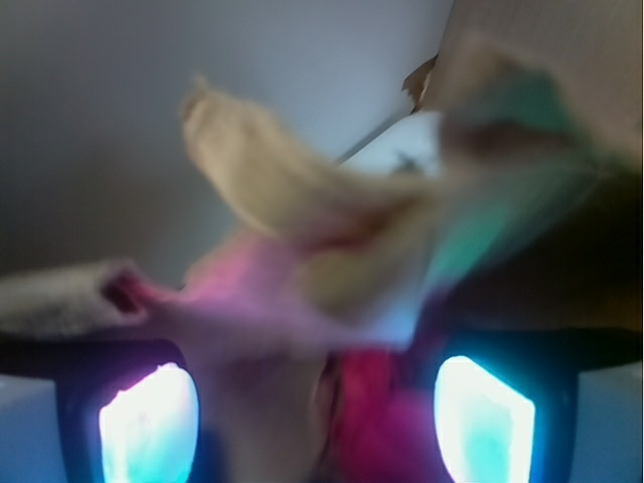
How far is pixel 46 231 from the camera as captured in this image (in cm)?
15.1

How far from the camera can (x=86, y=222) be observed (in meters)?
0.152

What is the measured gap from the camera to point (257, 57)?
0.181 m

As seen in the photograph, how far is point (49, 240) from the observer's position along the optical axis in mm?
150
